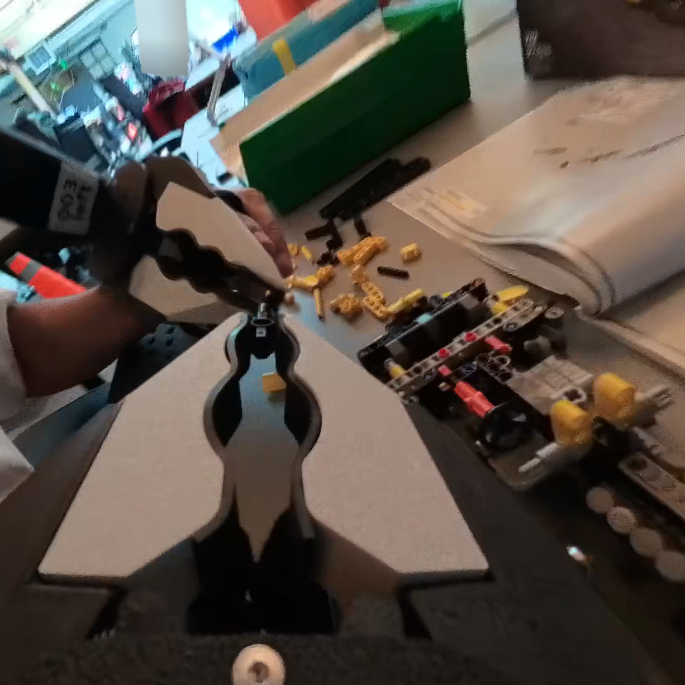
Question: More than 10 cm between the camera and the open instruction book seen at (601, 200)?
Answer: yes

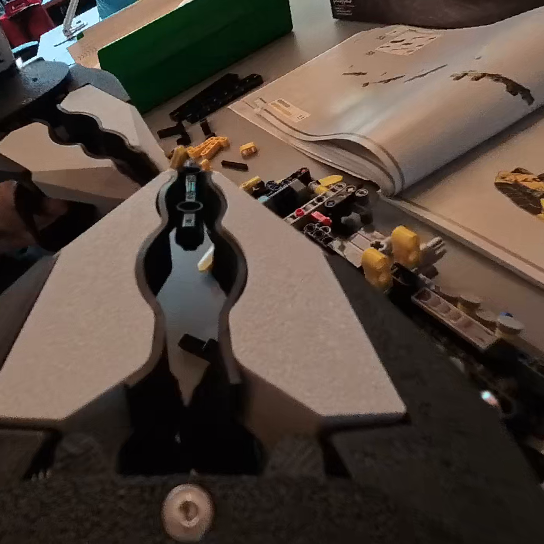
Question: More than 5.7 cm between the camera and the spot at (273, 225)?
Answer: yes

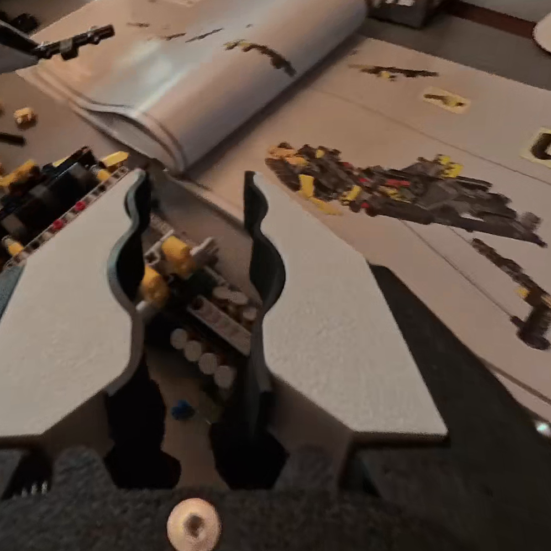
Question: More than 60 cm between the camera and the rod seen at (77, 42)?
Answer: no

